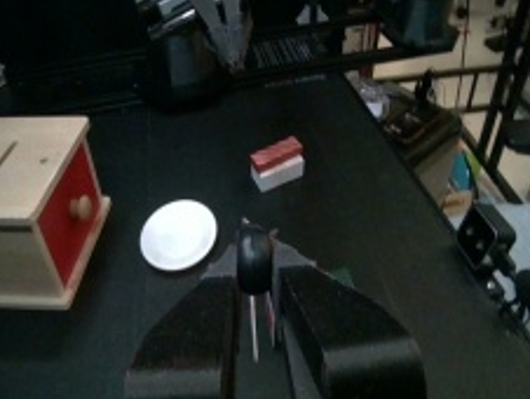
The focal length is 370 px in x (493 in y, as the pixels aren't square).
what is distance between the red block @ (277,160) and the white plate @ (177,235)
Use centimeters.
They're about 16.4cm apart.
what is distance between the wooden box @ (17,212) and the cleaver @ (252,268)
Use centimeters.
They're about 31.8cm apart.
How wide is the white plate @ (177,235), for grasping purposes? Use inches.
3.8in or so.
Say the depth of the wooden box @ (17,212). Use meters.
It's about 0.353m away.
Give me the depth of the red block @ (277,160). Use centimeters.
Somewhere near 52.5cm.
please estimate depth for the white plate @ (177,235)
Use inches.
18.7in or so.
